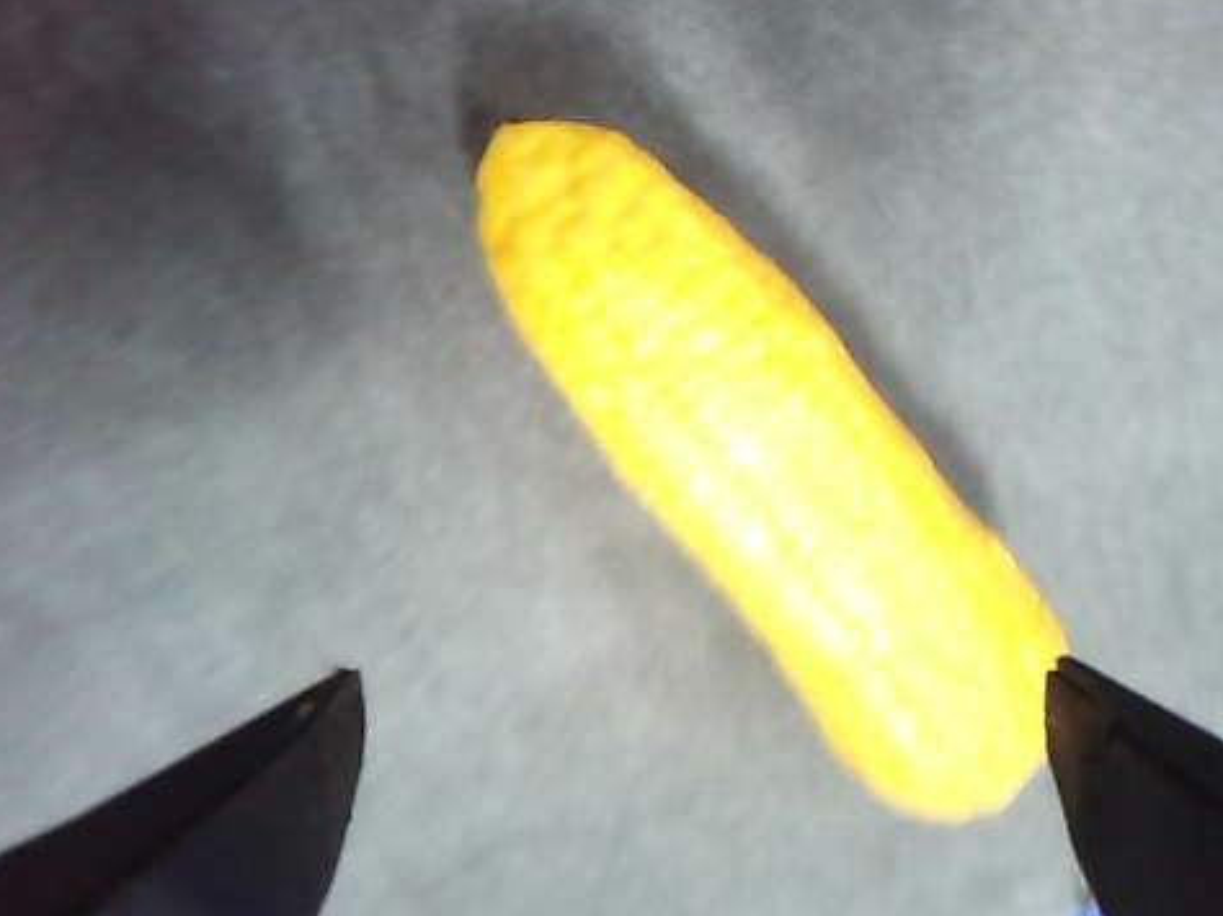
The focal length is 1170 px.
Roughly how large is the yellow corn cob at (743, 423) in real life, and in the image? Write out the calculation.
True size ~ 13.1 cm
Edge pixels: (509, 125), (1023, 780)
Apparent size = sqrt((1023 - 509)**2 + (780 - 125)**2) = 833 px
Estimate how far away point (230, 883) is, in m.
0.100
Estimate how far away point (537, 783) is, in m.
0.213
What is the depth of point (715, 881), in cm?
22.9
